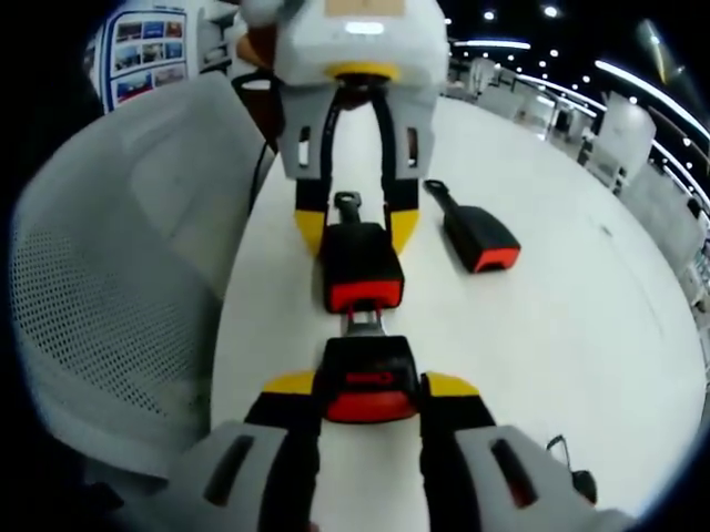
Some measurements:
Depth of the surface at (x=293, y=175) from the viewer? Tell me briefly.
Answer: The distance between the lens and the surface at (x=293, y=175) is 13.5 cm.
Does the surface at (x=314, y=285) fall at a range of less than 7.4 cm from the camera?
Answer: Nope.
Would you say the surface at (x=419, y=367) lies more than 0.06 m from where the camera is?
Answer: Yep.
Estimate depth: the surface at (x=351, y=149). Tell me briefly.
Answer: The distance from the camera to the surface at (x=351, y=149) is 36.3 cm.
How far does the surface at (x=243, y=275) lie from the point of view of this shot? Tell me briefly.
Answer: Measured from the camera, the surface at (x=243, y=275) is 17.6 cm away.
